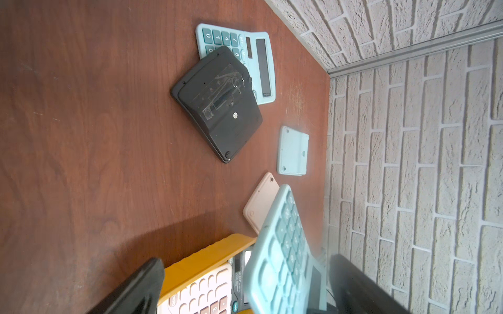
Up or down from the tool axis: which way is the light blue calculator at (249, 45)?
Up.
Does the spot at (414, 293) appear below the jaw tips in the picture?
Yes.
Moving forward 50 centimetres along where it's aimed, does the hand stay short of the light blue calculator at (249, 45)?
No.
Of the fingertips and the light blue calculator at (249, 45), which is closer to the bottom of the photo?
The fingertips.
